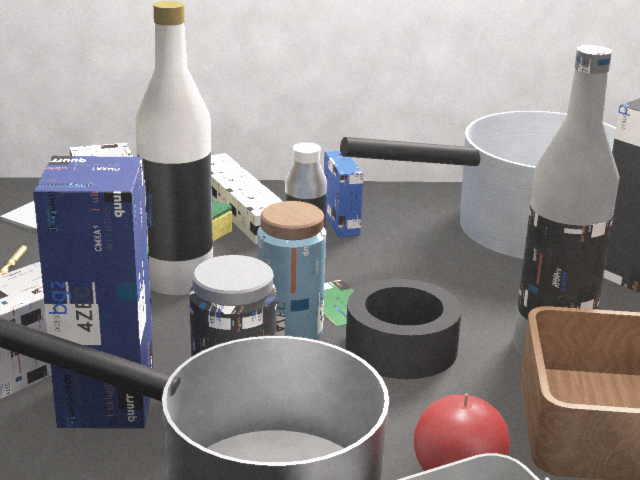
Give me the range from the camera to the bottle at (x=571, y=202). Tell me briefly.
Looks like 94.7 cm.
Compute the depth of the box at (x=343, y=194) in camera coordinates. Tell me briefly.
Depth: 123.9 cm.
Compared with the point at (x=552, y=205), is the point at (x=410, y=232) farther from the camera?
Yes
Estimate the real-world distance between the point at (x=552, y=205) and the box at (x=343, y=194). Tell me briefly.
Straight line: 33.7 cm.
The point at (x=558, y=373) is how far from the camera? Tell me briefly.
Roughly 100.4 cm.
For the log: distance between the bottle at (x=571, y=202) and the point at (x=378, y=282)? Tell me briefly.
Straight line: 21.6 cm.
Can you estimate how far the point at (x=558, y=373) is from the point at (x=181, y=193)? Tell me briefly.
41.2 cm
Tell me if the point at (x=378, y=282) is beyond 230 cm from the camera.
No
